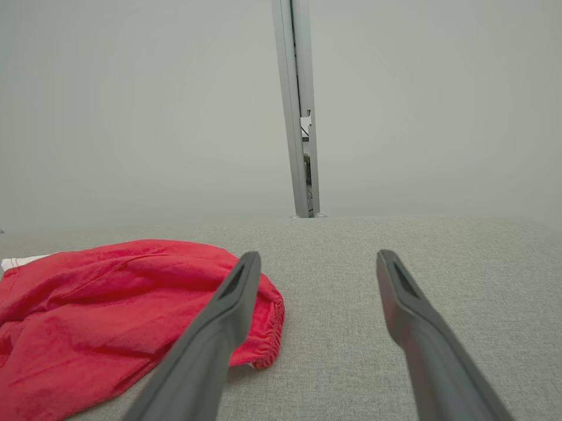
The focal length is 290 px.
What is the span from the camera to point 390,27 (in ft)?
1.96

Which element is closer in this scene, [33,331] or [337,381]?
[337,381]

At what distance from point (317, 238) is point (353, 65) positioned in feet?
1.44

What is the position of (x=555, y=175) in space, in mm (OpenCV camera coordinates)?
(660, -88, 620)

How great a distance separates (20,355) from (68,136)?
762mm

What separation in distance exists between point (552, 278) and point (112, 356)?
430mm

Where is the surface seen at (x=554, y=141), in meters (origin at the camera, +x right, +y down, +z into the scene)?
(0.625, -0.162, 0.596)

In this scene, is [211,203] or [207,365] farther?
[211,203]

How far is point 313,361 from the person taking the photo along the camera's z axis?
0.715ft

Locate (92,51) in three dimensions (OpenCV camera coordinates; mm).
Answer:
(-430, -364, 726)

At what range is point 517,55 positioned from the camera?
1.830 ft

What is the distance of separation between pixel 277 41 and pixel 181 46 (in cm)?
21.4

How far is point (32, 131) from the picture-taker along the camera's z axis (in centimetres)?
83.3

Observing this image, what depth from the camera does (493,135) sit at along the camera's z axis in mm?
623

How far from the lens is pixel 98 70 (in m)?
0.74

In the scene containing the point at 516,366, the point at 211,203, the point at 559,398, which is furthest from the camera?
the point at 211,203

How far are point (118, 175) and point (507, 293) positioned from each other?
2.961 ft

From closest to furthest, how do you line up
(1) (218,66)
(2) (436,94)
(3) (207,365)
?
(3) (207,365)
(2) (436,94)
(1) (218,66)

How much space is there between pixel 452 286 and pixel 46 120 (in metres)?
1.00

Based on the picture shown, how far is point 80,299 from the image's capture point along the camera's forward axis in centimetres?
27.3

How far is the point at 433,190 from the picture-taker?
70.0cm

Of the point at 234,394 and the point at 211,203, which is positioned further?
the point at 211,203

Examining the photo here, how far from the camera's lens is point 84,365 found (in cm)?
21.9
